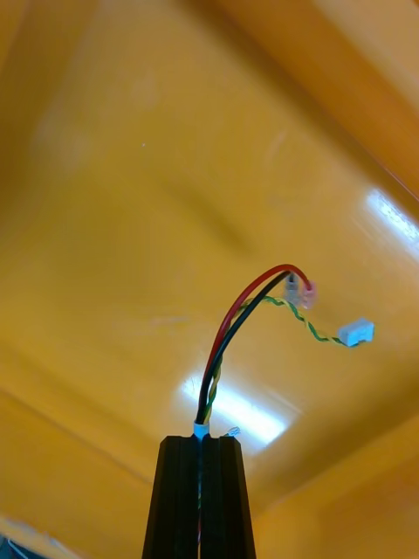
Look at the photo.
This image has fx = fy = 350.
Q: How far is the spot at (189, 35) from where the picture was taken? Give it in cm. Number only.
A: 14.6
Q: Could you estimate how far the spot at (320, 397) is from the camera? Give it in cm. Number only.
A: 22.0
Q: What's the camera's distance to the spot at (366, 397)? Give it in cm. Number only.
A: 21.7
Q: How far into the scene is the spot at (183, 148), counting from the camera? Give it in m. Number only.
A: 0.165
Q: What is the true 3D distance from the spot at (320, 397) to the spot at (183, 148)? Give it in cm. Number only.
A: 17.2
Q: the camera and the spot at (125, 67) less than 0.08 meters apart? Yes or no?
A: no
